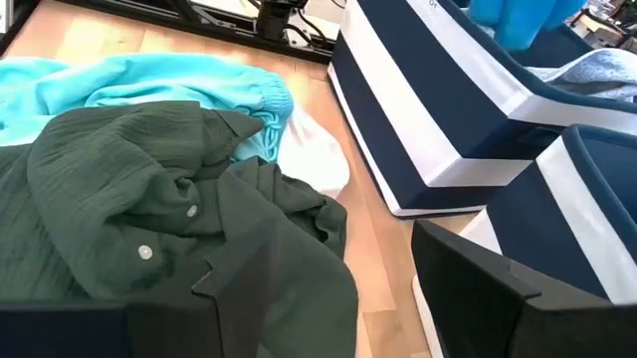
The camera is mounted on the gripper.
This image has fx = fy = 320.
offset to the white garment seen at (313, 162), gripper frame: 0.7 inches left, 3.0 inches down, 12.8 inches forward.
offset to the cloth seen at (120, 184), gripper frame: 6.4 inches left, 1.4 inches down, 5.3 inches forward.
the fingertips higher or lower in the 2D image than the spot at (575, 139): Lower.
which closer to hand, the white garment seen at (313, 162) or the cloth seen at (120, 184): The cloth.
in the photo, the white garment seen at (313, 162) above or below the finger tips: Above.
